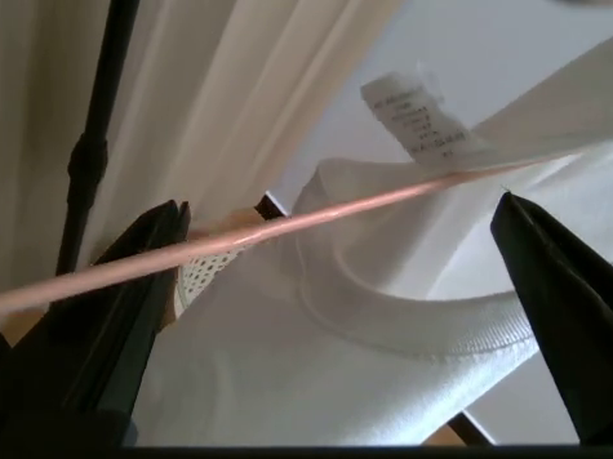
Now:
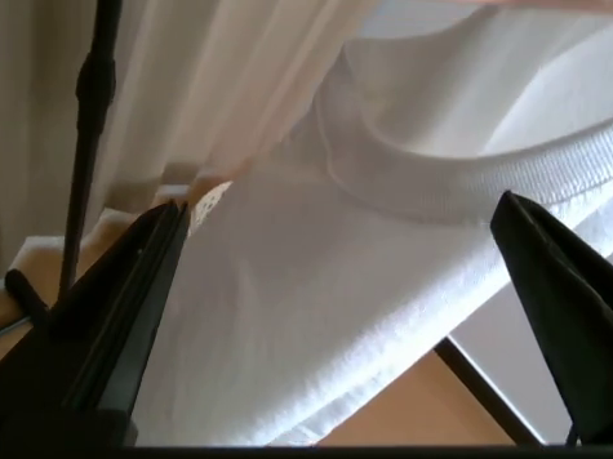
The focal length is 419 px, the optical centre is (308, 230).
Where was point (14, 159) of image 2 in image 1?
[1, 223]
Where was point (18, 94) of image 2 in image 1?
[9, 163]
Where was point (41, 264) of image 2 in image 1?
[22, 324]
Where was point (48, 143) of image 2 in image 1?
[36, 206]
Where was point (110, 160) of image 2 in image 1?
[98, 219]
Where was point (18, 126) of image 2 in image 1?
[7, 192]
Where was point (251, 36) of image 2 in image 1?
[238, 100]
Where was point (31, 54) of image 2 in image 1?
[24, 126]
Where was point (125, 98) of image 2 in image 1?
[115, 161]
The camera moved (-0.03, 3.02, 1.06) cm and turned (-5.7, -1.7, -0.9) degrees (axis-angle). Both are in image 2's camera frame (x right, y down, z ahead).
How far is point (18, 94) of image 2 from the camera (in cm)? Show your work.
Match in image 1: (9, 163)
Lens distortion: small
Without the rotation = (9, 163) rotated by (5.7, 1.7, 0.9) degrees = (23, 117)
Parallax in y = 117 - 94 = 23 px
Pixels from centre = 117 - 230 = -113 px
Depth = (focal length · move down - pixels from centre · move ahead) / parallax = (419 · 3.02 - (-113) · 1.06) / 23 = (1265.38 - (-119.78)) / 23 = 1385.16 / 23 = 60.2 cm
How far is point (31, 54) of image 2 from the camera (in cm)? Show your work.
Match in image 1: (24, 126)
Lens distortion: small
Without the rotation = (24, 126) rotated by (5.7, 1.7, 0.9) degrees = (36, 79)
Parallax in y = 79 - 54 = 25 px
Pixels from centre = 79 - 230 = -151 px
Depth = (focal length · move down - pixels from centre · move ahead) / parallax = (419 · 3.02 - (-151) · 1.06) / 25 = (1265.38 - (-160.06)) / 25 = 1425.44 / 25 = 57.0 cm
